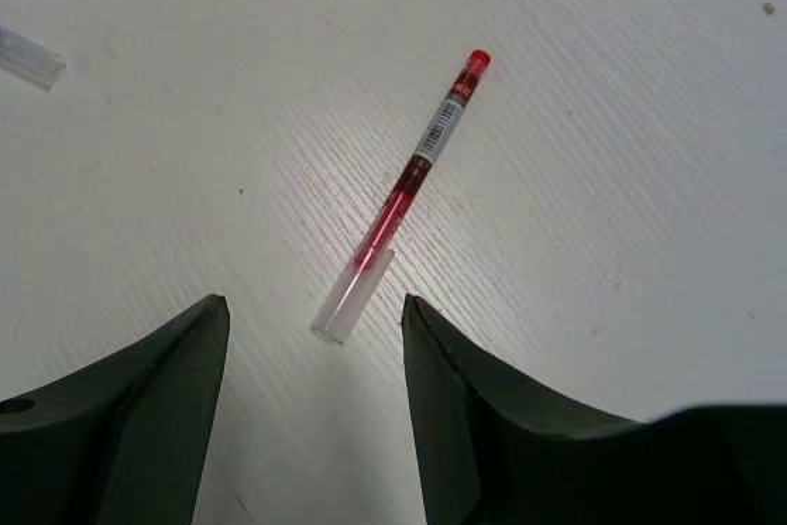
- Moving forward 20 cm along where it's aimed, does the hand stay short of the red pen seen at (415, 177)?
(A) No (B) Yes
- (A)
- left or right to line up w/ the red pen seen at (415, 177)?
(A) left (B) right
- (B)
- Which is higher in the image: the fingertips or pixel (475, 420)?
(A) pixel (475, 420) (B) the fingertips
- (B)
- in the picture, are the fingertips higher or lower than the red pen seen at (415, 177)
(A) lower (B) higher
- (A)
